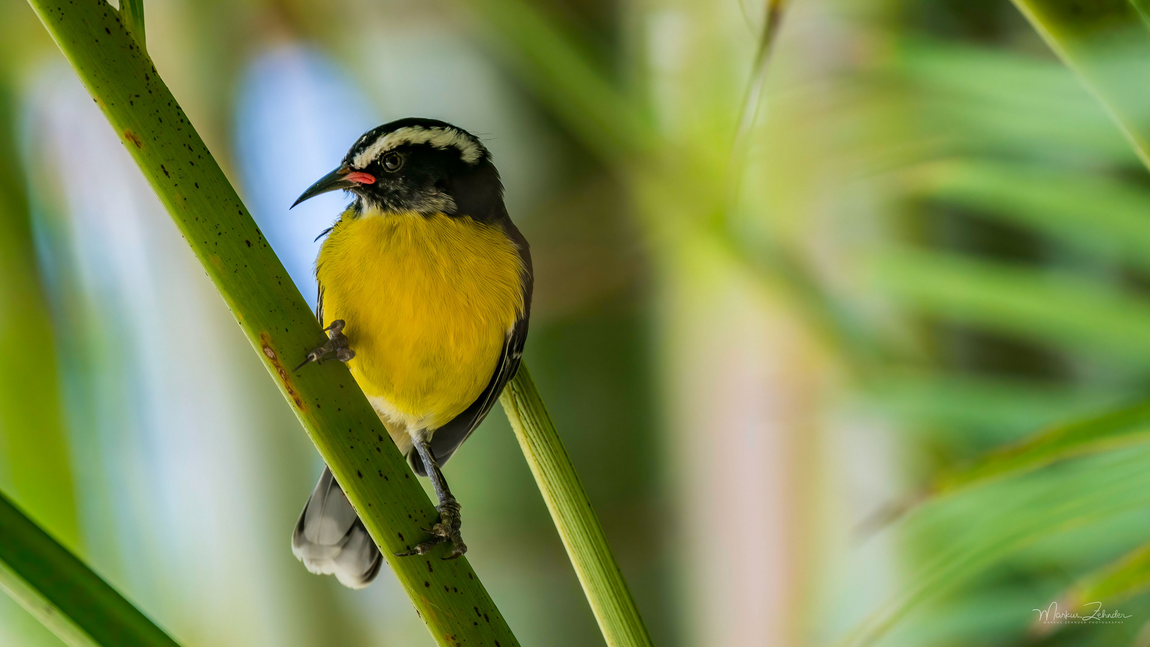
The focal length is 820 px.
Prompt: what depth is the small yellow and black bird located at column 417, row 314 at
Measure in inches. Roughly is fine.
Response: It's 6 inches away.

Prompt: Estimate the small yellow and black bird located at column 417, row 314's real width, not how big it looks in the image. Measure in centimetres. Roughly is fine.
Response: Close to 4 centimetres.

